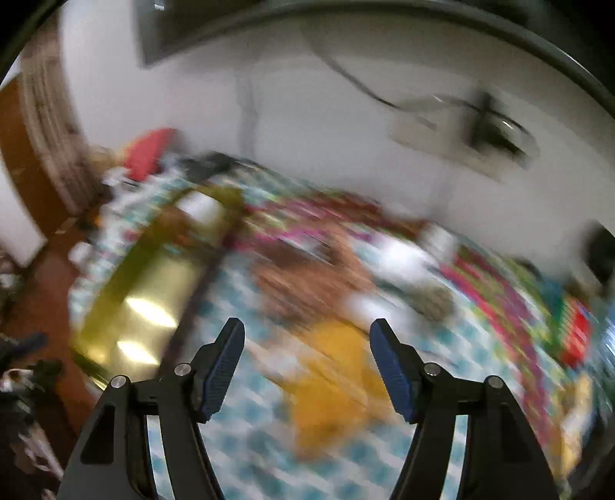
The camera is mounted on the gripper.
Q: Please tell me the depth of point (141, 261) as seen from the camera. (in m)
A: Maybe 0.308 m.
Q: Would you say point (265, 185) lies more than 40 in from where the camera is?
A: Nope
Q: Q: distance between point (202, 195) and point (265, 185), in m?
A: Roughly 0.135 m.
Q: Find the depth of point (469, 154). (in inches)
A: Approximately 9.5 in.
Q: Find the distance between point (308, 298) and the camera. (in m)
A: 0.245 m or so.
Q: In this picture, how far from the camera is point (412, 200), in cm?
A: 35.3 cm, roughly.
